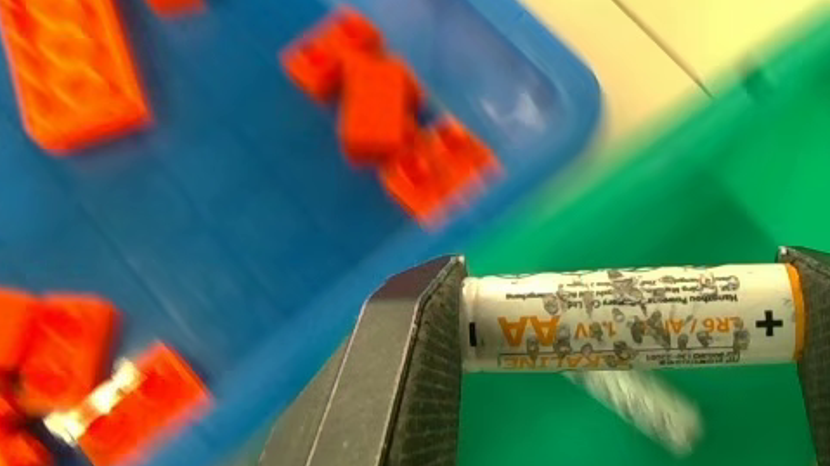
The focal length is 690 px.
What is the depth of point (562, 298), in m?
0.10
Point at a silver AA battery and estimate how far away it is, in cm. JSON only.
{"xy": [624, 317], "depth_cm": 9.4}
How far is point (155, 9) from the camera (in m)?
0.24
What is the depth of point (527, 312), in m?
0.10
